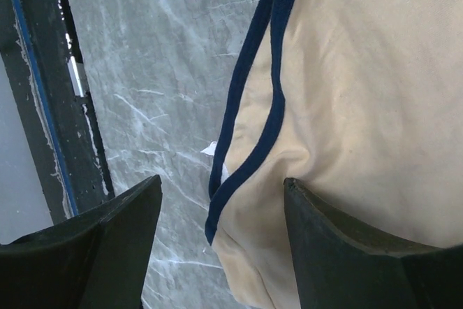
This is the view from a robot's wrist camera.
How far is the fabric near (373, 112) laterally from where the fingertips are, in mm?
59 to the right
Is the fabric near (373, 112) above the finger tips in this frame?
yes
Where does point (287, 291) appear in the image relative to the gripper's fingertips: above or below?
below
